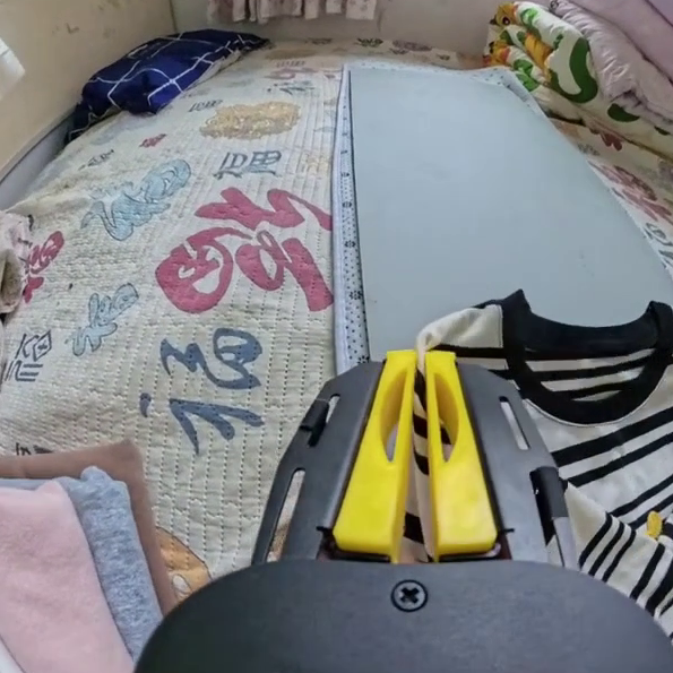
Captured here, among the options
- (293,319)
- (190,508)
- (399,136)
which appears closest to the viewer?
(190,508)

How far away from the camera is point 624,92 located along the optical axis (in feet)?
1.477

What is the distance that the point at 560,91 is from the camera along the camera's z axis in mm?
587

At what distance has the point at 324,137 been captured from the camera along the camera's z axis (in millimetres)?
500

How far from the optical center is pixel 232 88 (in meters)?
0.683

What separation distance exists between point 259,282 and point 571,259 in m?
0.384

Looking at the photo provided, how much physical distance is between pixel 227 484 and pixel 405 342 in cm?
19.6

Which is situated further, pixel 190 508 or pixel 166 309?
pixel 166 309

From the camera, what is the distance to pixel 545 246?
0.339m

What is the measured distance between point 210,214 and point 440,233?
293 mm

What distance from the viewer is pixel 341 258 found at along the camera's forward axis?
0.339m

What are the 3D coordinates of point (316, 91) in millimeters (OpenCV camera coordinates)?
(-83, -587, 646)

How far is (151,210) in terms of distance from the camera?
40.3cm

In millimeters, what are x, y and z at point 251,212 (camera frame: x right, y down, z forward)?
(-114, -157, 392)

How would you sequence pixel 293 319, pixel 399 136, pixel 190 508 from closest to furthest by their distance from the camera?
pixel 190 508
pixel 293 319
pixel 399 136

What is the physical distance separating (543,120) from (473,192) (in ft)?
1.772

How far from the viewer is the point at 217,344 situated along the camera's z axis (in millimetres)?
302

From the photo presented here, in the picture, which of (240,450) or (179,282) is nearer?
(240,450)

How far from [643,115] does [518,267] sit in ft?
2.896

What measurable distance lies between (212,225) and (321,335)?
214 mm

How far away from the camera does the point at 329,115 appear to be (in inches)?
21.87

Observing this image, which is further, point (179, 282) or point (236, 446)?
point (179, 282)

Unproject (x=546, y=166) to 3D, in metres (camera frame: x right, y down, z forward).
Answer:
(0.372, -0.328, 0.453)
